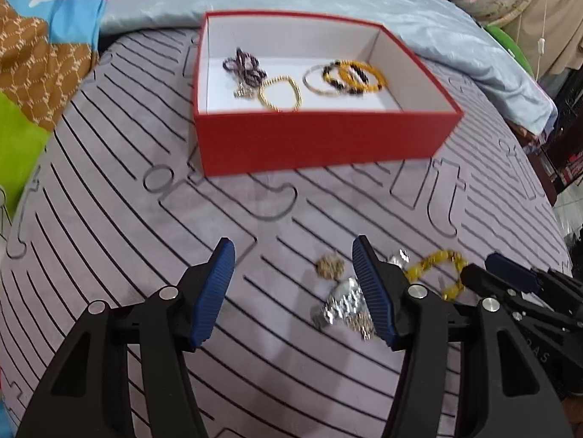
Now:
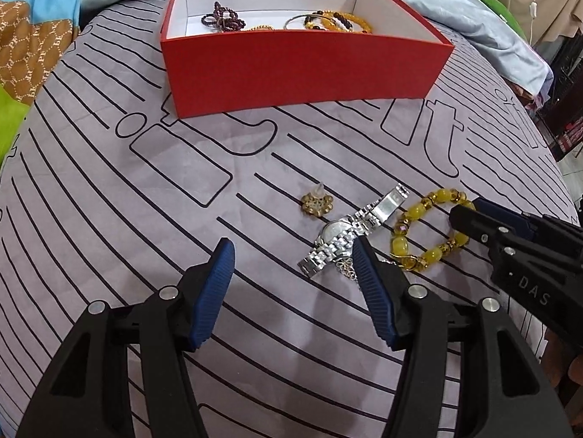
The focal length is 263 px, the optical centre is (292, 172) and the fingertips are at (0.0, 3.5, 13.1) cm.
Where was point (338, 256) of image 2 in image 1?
[346, 313]
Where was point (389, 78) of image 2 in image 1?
[401, 143]
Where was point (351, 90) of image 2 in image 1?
[365, 154]
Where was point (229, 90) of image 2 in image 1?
[253, 155]
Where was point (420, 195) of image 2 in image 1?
[420, 257]
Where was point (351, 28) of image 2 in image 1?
[366, 81]
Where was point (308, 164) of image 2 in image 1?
[324, 229]
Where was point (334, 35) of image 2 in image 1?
[356, 114]
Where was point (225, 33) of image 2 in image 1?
[256, 112]
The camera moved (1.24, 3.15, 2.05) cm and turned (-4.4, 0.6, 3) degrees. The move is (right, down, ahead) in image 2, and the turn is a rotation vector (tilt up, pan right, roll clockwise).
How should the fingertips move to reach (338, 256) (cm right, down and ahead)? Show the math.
In image 1: (346, 313)
Lens distortion: too large to triangulate
Depth by eye ≈ 14.0 cm
Right of the camera ≈ 2.6 cm
Down from the camera ≈ 4.7 cm
Offset = (right, down, depth) - fingertips = (2.6, 4.7, 14.0) - (0.0, 3.5, 13.1) = (2.6, 1.2, 0.9) cm
Would closing now pinch that exact spot? maybe
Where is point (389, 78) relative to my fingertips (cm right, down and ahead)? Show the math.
In image 1: (401, 143)
Lens distortion: too large to triangulate
Depth by eye ≈ 19.5 cm
Right of the camera ≈ 8.0 cm
Down from the camera ≈ -7.8 cm
Offset = (right, down, depth) - fingertips = (8.0, -7.8, 19.5) - (0.0, 3.5, 13.1) = (8.0, -11.3, 6.4) cm
Would closing now pinch that exact spot? no
